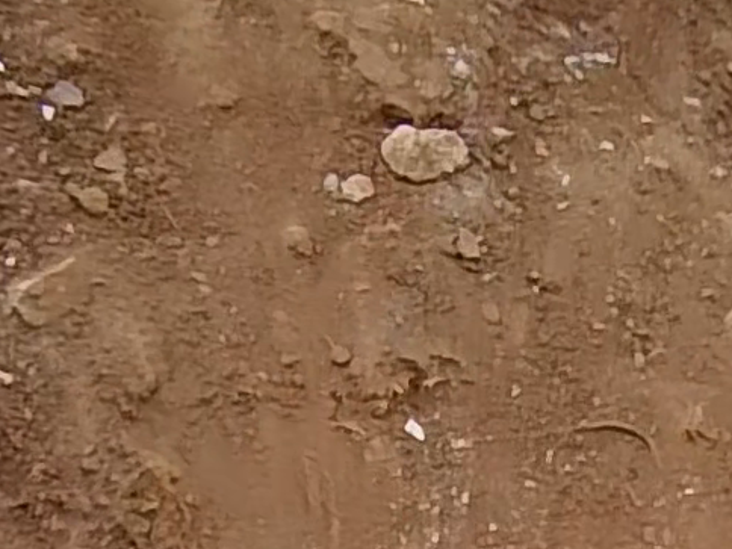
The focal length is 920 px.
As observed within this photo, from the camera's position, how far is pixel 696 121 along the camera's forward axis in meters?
0.998

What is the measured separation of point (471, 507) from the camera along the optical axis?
727 mm

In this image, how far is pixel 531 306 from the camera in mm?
793

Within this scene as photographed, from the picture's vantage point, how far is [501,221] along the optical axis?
2.687 ft

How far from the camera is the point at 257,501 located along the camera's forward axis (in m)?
0.673

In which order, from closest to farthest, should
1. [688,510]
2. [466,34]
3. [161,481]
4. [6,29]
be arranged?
1. [161,481]
2. [688,510]
3. [6,29]
4. [466,34]

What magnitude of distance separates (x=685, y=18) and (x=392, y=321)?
63.2 centimetres

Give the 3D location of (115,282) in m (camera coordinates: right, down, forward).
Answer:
(-0.185, 0.006, 0.696)

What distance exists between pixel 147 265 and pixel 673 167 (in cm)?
52.7

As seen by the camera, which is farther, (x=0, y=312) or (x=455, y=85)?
(x=455, y=85)

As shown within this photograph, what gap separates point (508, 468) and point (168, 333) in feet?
0.961

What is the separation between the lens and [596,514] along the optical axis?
733 mm

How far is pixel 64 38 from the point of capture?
2.722 ft

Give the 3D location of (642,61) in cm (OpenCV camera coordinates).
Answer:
(30.8, -23.6, 102.8)

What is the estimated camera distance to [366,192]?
0.788 meters

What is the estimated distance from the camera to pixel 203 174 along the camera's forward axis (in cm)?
78.9

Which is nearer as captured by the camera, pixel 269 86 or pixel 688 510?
pixel 688 510

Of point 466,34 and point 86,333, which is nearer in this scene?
point 86,333

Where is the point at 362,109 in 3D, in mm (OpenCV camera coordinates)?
(-2, -146, 835)

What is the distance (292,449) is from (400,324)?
137 millimetres

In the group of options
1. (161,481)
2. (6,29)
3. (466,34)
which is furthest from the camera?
(466,34)

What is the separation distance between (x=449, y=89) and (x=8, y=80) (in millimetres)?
376

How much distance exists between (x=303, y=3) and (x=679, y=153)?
40.5cm
